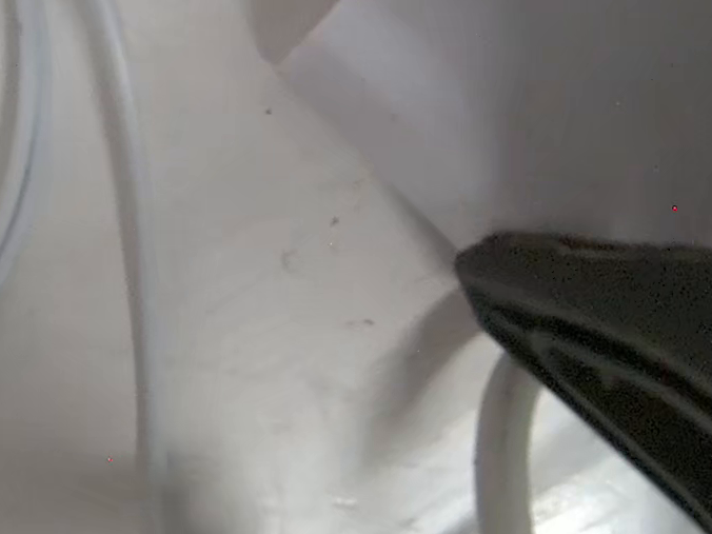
1. How far do you reckon the point at (216,142) is from the point at (55,434)?
A: 127 mm
B: 208 mm
C: 48 mm
D: 78 mm
C
2. The point at (112,56): more than 200 mm from the lens or not?
A: Yes
B: No
B
3. Depth-wise, the point at (216,142) or the point at (667,395): which comes first?
A: the point at (667,395)
B: the point at (216,142)
A
4. Depth estimate for the point at (136,285), please.
A: 103 mm
B: 489 mm
C: 1067 mm
D: 224 mm
A
5. How far are the point at (161,2) and the point at (667,395) from each other?
A: 77 mm
B: 120 mm
A
6. How far does the point at (161,2) lie from the point of view of this shot?
A: 425 mm
B: 209 mm
C: 103 mm
D: 51 mm
C
7. What distance separates the point at (4,117) from the camera?
A: 95 mm
B: 50 mm
C: 26 mm
A
8. From the camera, how far is the point at (55,434)?
A: 62 mm
B: 99 mm
B
